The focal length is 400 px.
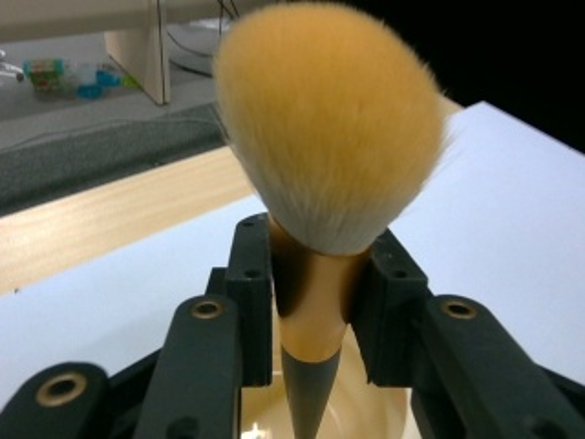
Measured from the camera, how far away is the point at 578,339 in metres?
0.306

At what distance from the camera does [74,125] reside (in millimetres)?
1499

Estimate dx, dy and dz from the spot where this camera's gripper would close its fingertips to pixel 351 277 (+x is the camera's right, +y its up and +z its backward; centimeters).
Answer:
(0.8, -0.5, 2.6)

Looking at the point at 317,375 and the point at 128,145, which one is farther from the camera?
the point at 128,145

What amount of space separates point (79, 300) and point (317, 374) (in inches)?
8.19

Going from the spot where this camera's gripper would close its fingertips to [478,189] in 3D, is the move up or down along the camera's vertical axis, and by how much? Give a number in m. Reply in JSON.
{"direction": "up", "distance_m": 0.039}

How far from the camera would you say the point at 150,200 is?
0.365 meters

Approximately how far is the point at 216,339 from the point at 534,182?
483mm

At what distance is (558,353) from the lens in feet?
0.962

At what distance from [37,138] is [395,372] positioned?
166.6 centimetres

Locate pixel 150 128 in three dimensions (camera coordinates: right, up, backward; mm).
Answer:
(-566, 361, -1559)

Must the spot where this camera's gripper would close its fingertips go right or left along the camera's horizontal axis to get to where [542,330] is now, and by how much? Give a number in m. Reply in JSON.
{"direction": "right", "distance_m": 0.184}

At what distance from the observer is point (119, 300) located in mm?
263

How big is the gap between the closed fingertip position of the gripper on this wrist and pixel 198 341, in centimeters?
5.6

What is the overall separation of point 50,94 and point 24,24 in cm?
46.0

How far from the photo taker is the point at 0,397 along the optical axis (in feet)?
0.685

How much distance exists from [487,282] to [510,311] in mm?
28

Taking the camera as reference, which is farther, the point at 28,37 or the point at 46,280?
the point at 28,37

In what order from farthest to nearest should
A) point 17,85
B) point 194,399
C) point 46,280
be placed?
point 17,85
point 46,280
point 194,399

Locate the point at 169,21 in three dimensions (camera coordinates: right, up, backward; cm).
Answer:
(-47.3, 75.9, -149.3)

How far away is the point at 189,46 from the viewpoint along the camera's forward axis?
2.186m

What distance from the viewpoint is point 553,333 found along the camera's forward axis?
1.003ft

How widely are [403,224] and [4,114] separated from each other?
1696 millimetres

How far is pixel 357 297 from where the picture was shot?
9.4 centimetres

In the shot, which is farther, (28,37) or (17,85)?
(17,85)

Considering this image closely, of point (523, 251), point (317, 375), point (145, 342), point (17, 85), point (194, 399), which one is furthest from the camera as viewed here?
point (17, 85)

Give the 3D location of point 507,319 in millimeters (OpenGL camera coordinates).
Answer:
(164, -76, -309)
